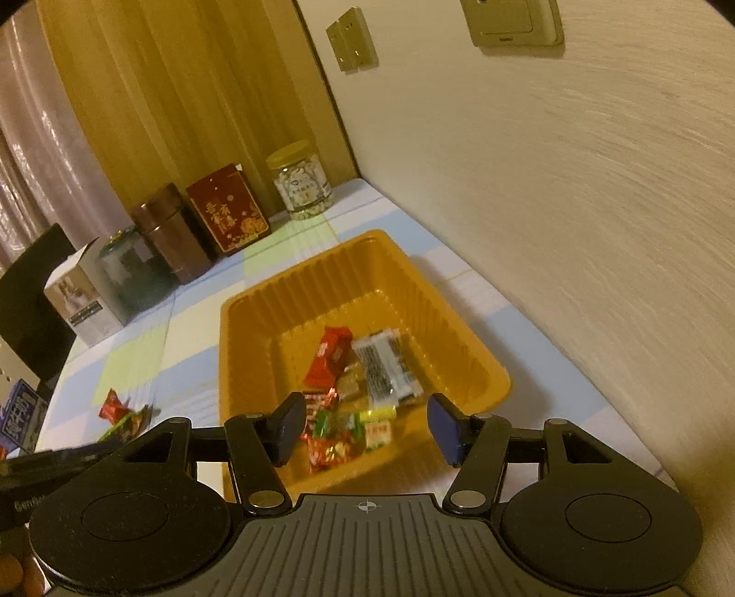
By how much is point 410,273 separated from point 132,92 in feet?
2.178

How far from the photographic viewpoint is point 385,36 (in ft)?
0.945

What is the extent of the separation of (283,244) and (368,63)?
1.144 ft

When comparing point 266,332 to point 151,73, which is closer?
point 266,332

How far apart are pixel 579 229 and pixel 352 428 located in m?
0.232

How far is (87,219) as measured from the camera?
120.5 cm

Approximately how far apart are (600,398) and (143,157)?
0.826 m

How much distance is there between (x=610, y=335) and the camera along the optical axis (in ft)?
0.673

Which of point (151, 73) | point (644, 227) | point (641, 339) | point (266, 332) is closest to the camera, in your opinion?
point (644, 227)

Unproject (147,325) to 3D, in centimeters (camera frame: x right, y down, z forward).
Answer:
(-42.8, 1.4, 58.0)

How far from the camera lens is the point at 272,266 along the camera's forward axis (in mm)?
561

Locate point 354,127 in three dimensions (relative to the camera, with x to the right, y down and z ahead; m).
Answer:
(-0.021, -0.371, 0.597)

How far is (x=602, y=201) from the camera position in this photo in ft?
0.533

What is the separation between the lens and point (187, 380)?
16.60 inches

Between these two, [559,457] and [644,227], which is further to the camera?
[644,227]

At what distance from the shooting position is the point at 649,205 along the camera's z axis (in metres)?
0.128

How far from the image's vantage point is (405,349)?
1.120 feet

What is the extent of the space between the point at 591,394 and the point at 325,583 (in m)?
0.278

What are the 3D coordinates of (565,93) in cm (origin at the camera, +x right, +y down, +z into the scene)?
(11.5, -13.0, 14.2)

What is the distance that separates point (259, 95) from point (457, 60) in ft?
1.666

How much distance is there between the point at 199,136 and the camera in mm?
568

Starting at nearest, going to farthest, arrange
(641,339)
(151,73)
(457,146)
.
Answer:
(641,339), (457,146), (151,73)

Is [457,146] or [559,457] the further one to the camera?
[457,146]
